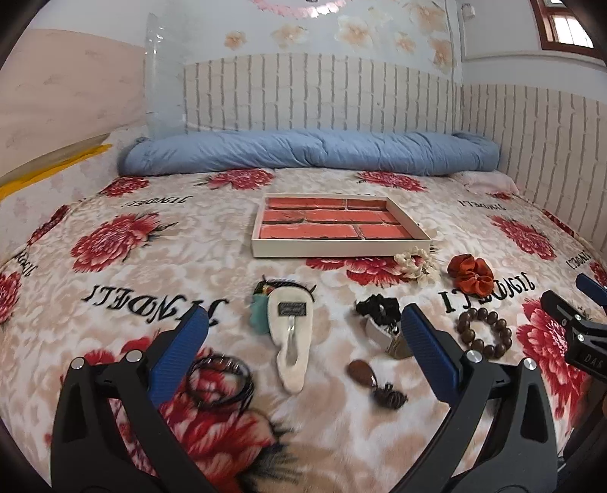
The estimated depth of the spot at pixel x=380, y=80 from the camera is 112.1 cm.
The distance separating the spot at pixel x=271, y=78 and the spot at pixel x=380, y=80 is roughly 65.5 cm.
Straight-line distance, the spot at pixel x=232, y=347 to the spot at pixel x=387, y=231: 39.2 cm.
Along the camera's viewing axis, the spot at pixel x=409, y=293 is 32.5 cm out.
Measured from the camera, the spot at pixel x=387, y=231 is 49.1 cm away.
